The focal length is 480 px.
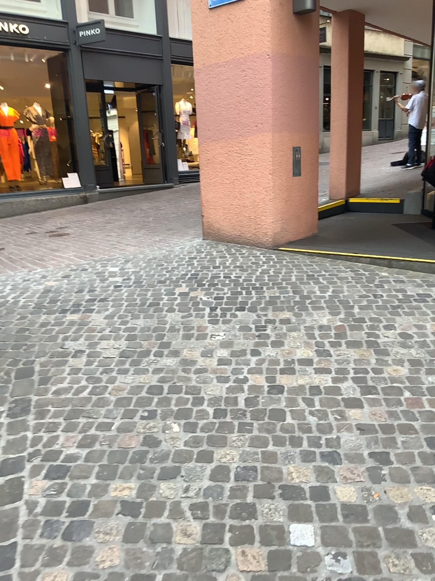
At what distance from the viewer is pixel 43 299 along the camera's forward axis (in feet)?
13.4

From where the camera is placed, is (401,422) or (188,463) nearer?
(188,463)

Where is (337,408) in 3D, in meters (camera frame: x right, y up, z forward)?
(0.61, -0.62, 2.42)

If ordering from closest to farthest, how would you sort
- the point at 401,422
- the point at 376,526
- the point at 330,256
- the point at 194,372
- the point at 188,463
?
the point at 376,526 < the point at 188,463 < the point at 401,422 < the point at 194,372 < the point at 330,256

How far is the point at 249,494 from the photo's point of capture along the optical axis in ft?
6.31

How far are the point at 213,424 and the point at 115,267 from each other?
2.78m

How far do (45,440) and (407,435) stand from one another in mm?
1697

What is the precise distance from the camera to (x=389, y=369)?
2.73 meters

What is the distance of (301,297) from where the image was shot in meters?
3.80

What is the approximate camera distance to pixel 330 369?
278cm

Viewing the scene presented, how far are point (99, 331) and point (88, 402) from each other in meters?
0.86

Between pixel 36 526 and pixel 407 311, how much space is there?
105 inches

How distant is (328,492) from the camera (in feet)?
6.25

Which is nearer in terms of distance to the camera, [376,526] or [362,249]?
[376,526]

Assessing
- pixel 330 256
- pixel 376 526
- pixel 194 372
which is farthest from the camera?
pixel 330 256

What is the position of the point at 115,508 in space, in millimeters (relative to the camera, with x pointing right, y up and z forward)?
(-397, -881, 1901)

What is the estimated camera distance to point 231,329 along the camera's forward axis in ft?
10.9

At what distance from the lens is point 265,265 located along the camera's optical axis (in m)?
4.61

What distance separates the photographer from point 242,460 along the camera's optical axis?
2109 millimetres

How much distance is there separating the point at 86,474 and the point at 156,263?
3001 mm

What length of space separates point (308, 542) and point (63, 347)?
2.09 m

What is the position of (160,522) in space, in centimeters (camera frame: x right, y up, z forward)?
(-21, -90, 182)
